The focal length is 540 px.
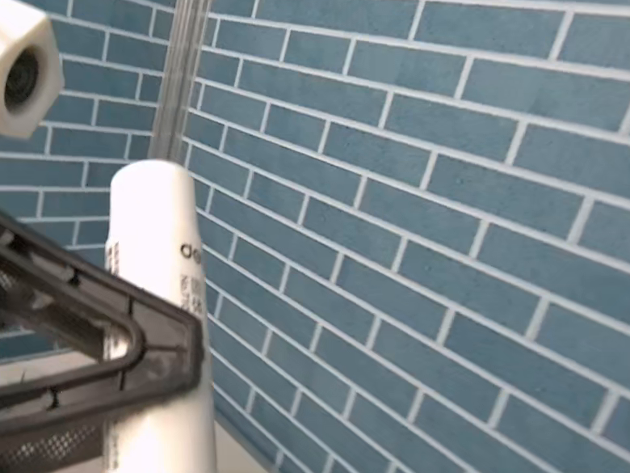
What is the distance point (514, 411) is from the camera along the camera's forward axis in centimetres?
54.1

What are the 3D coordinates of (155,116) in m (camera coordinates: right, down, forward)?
(-0.232, -0.164, 0.767)

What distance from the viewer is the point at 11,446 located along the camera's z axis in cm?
9.5

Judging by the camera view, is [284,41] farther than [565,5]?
Yes

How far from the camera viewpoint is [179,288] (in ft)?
0.408

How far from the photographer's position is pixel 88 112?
0.676 m

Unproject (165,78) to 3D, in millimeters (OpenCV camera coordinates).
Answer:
(-214, -213, 755)

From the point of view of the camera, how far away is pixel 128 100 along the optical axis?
2.372 feet

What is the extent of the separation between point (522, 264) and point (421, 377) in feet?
0.455

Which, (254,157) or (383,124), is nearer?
(383,124)

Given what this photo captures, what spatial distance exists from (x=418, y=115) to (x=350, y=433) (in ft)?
1.053

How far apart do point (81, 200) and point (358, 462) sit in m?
0.461

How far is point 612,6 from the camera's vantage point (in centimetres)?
49.2

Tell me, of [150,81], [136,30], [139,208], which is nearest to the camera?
[139,208]

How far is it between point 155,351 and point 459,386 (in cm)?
49.1

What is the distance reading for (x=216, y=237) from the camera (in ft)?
2.453

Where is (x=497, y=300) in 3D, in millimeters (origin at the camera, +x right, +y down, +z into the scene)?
(146, 51, 545)

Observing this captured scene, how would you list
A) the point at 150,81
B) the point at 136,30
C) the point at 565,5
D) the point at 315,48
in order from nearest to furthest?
the point at 565,5
the point at 315,48
the point at 136,30
the point at 150,81

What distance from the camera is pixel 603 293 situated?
50.1cm

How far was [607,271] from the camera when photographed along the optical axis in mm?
501

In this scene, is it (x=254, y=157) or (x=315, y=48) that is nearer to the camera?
(x=315, y=48)

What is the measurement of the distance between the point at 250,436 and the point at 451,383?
0.280 meters

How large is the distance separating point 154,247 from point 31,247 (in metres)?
0.029
